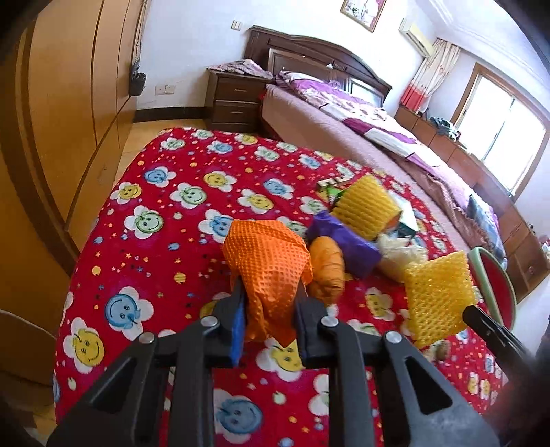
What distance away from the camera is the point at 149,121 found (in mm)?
1462

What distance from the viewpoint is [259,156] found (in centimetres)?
30.5

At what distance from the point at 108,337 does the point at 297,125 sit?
4.351 feet

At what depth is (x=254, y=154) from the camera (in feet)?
1.005

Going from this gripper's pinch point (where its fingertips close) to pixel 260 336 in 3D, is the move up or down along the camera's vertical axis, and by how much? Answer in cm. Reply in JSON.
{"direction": "down", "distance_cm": 2.0}

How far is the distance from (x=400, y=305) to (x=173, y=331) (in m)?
0.212

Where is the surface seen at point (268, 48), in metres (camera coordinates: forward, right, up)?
(1.381, -0.034, 1.591)

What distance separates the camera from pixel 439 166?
4.011 feet

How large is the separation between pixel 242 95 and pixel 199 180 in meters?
1.531

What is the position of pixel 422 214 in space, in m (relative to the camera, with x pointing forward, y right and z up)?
(0.348, 0.302, 0.026)

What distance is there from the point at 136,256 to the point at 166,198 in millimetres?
74

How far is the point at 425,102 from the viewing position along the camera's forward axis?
222.8 centimetres

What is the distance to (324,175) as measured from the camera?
32.1 centimetres

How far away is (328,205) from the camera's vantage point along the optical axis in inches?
10.47

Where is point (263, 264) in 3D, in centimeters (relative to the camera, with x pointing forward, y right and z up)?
(10.2, -0.4, -1.8)

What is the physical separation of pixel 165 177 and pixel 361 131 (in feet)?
3.710

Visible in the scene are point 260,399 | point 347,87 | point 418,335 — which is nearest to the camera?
point 260,399

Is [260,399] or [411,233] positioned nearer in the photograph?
[260,399]

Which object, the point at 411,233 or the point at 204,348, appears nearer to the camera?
the point at 204,348

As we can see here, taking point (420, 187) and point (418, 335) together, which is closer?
point (418, 335)

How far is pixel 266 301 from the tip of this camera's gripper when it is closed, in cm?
3.8

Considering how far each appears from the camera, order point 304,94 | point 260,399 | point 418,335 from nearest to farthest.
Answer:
point 260,399 < point 418,335 < point 304,94

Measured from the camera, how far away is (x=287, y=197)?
25.3cm

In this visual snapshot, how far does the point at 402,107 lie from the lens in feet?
8.184

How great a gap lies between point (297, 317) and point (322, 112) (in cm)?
135.9

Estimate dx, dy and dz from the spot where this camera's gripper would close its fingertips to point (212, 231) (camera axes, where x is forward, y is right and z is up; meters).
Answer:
(0.057, -0.054, 0.031)

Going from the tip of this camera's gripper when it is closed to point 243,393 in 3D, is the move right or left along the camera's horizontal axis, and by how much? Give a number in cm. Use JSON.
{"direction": "left", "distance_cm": 1.8}
